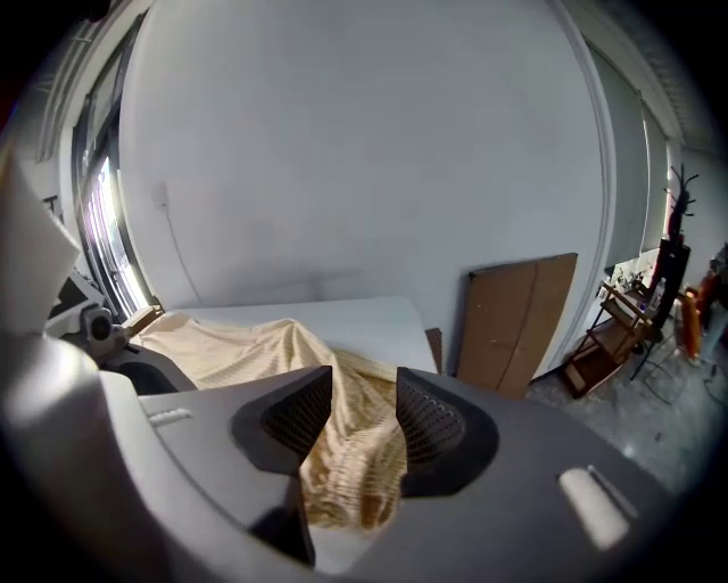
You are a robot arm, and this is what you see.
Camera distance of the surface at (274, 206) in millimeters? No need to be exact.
438
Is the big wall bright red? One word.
No
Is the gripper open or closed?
The gripper is open.
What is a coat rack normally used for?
It is normally used for hanging coats, hats and bags.
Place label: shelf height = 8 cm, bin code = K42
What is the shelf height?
The shelf height is 8 cm.
